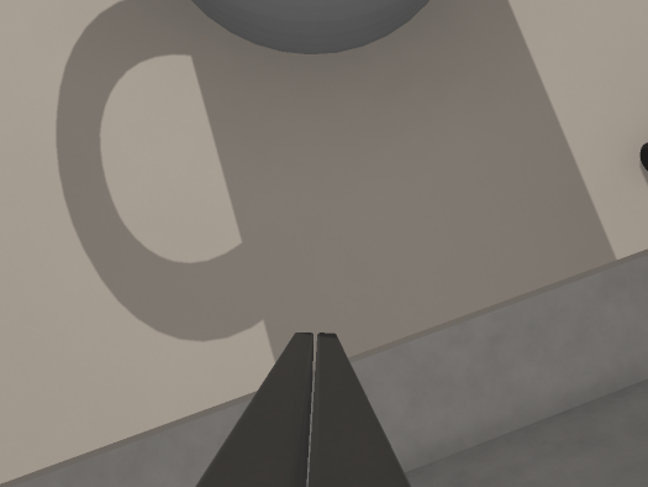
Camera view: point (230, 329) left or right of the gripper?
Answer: left
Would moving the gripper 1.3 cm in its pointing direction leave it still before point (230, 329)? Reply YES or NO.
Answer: YES.
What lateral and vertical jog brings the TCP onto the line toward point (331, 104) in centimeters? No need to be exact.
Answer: 0 to the right, 5 up
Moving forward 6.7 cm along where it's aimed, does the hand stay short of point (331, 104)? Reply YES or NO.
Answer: NO.
